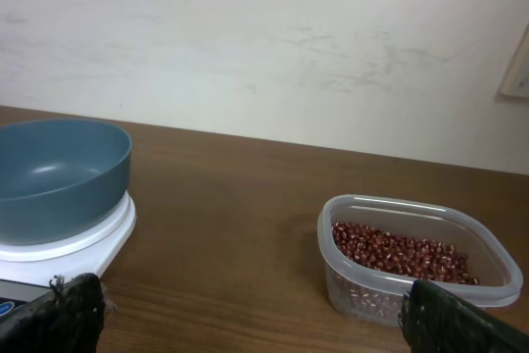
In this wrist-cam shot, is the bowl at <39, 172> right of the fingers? no
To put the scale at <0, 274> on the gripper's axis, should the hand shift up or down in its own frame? down
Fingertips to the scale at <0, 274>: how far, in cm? 28.8
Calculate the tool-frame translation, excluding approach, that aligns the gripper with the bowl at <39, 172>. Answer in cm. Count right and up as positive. -25.5, -7.7
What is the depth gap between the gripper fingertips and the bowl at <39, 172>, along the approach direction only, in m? 0.261
